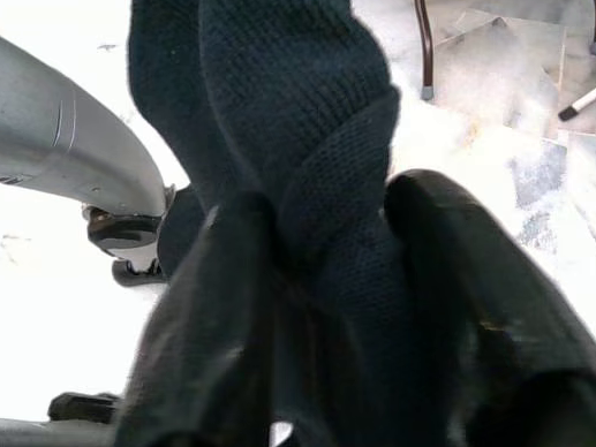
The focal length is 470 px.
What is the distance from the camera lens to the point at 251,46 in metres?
0.069

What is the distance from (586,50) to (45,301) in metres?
1.277

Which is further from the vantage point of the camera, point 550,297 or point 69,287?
point 69,287

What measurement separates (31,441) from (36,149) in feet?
0.685

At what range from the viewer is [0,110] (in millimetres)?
292

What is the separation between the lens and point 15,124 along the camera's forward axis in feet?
0.998

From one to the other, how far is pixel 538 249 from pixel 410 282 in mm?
936

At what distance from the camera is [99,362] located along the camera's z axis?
791mm

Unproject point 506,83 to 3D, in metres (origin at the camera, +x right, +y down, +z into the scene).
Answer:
(0.466, -0.313, 1.028)

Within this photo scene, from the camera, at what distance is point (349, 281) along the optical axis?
7.4 cm

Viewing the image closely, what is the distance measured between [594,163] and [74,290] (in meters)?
1.072

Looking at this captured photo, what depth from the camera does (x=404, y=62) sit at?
104.1 cm

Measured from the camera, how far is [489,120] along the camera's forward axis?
99.2cm

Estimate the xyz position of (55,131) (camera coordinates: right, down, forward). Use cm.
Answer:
(-17.4, -6.6, 33.2)

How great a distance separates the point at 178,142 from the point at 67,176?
30.3 centimetres

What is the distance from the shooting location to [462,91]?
1.016m

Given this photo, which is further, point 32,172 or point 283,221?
point 32,172

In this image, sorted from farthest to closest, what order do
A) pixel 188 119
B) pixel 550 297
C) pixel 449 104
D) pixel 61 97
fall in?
1. pixel 449 104
2. pixel 61 97
3. pixel 188 119
4. pixel 550 297

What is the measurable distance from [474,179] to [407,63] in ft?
1.010

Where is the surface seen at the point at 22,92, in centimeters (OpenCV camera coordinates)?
(-18.1, -8.6, 30.4)

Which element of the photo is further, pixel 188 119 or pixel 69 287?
pixel 69 287

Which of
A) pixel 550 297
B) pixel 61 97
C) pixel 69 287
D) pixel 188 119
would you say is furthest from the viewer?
pixel 69 287

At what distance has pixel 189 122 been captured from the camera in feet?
0.328
